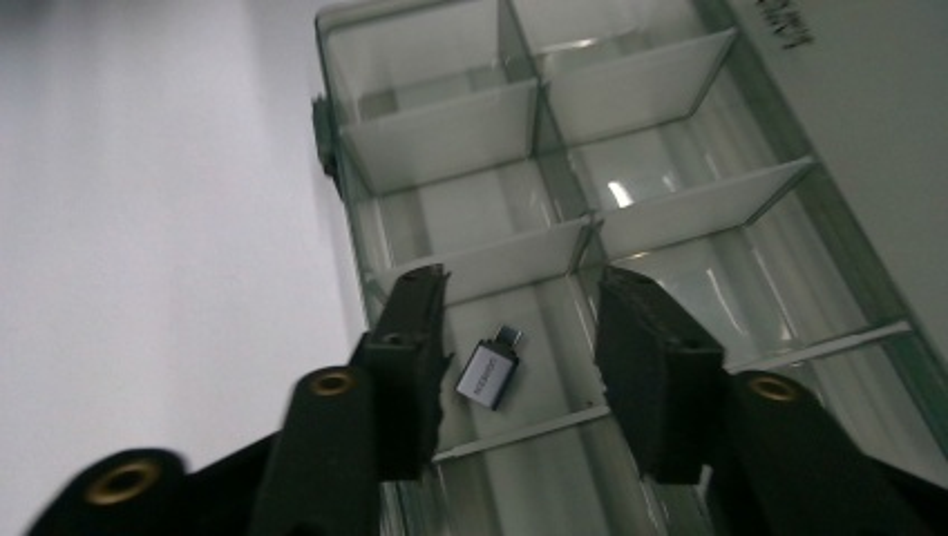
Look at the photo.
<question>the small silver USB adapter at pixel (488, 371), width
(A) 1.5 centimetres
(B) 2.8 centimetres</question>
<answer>(A)</answer>
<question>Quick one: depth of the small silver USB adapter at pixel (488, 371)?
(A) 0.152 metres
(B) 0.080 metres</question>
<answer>(A)</answer>
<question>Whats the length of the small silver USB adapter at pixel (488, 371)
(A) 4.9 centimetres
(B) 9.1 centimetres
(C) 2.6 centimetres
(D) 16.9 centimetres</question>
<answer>(C)</answer>
